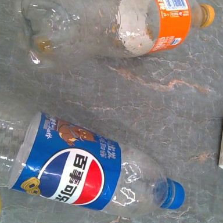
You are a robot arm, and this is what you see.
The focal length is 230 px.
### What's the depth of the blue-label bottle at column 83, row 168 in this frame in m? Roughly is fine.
0.18 metres

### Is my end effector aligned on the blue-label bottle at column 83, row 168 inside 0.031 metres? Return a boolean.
false

